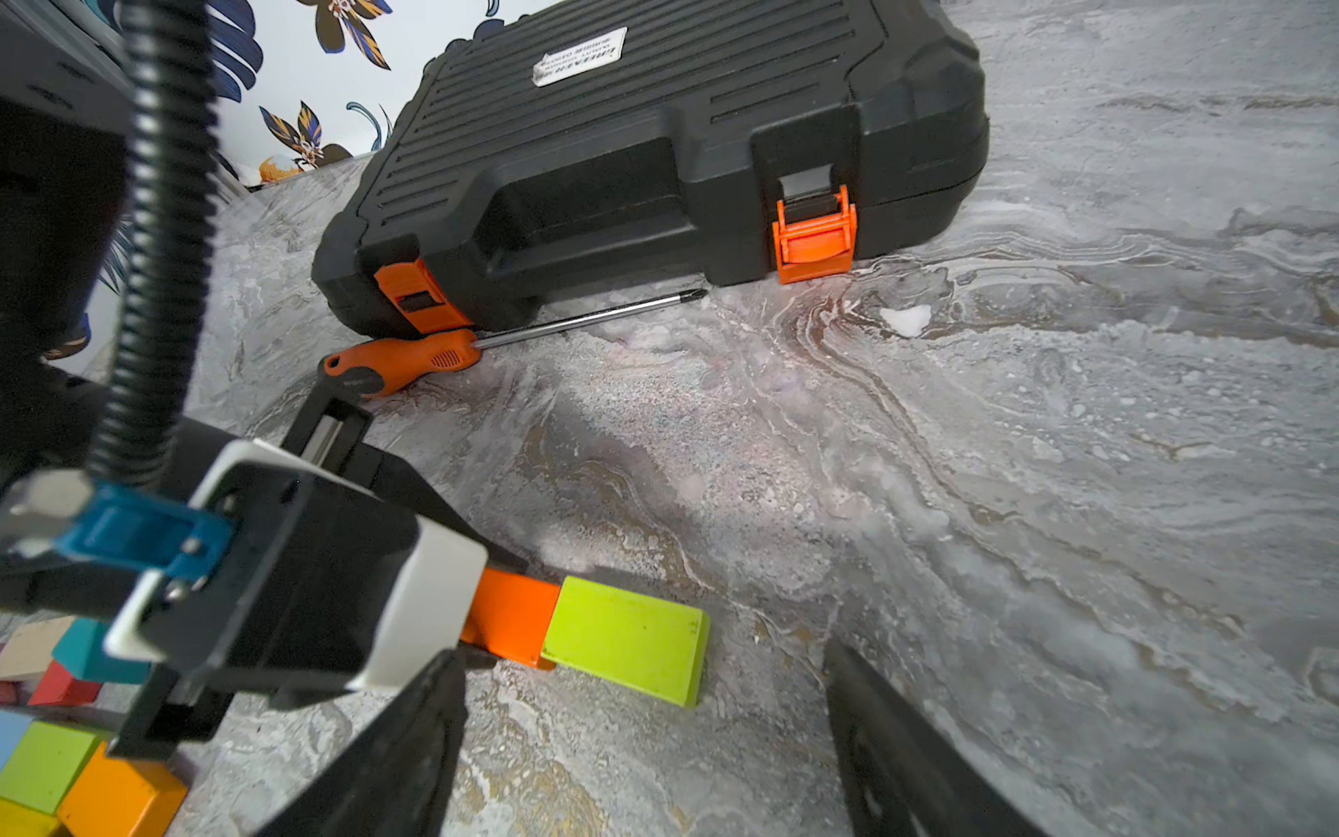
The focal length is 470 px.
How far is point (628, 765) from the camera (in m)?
0.166
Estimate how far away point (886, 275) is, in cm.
24.0
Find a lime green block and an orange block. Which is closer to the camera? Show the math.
Lime green block: at (630, 637), depth ≈ 17.3 cm
Orange block: at (513, 605), depth ≈ 19.4 cm
Depths: 17.3 < 19.4
Closer: lime green block
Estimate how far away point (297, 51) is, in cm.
56.2
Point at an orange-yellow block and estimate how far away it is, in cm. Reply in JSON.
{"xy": [123, 800], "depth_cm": 21.0}
